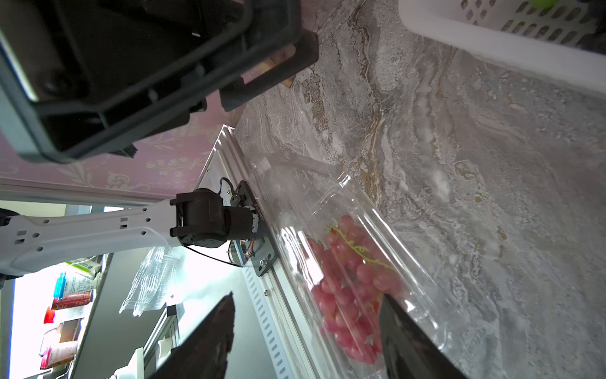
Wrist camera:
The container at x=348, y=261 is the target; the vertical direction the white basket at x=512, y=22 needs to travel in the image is down.
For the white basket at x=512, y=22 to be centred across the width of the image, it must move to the left.
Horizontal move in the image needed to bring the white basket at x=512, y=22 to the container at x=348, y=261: left.
